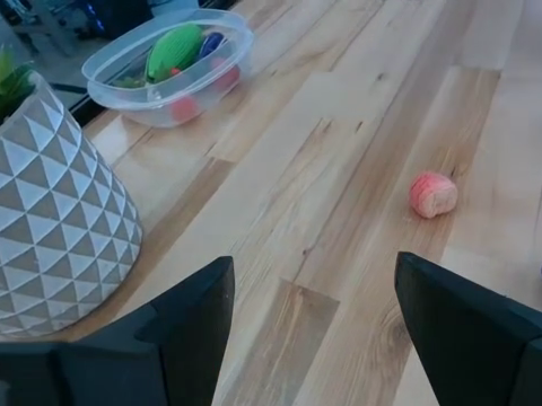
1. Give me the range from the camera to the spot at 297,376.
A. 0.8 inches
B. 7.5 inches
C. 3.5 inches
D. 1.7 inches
B.
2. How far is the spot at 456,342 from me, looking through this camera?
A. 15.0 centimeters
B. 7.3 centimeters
B.
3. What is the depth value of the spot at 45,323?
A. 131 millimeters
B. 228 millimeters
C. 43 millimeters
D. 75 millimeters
B.
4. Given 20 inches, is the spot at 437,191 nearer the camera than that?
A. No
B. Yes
B.
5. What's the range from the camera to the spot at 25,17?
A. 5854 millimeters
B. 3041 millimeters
B.
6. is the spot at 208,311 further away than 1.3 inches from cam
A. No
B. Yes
B.
